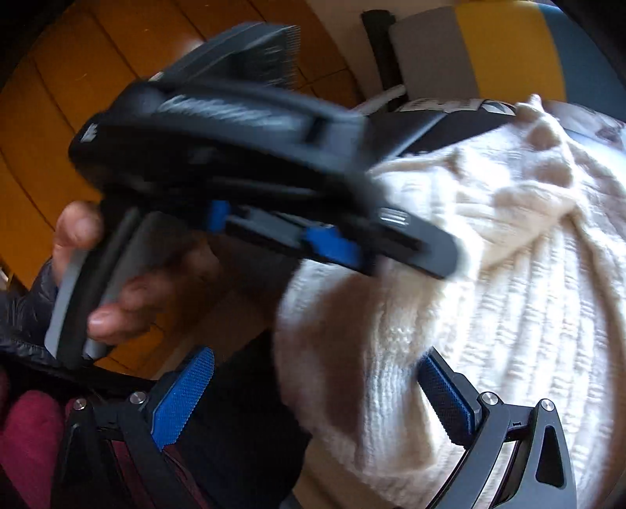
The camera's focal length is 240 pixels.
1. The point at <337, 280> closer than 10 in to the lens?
Yes
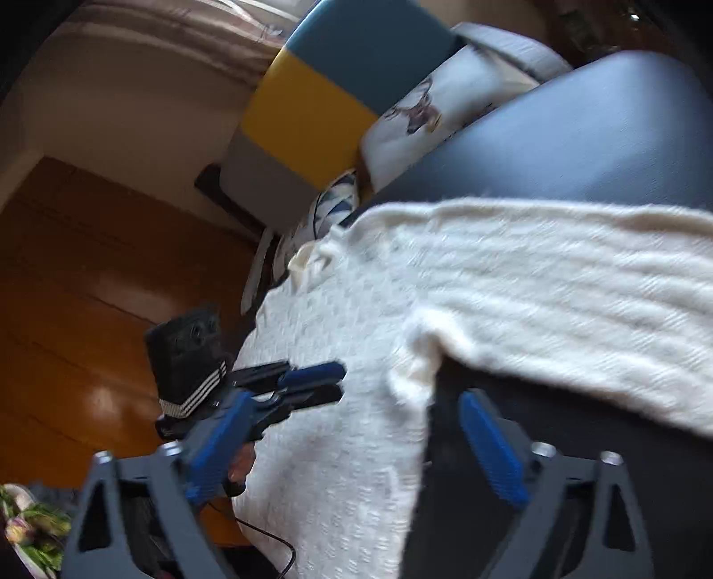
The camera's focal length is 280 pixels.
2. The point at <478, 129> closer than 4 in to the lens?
No
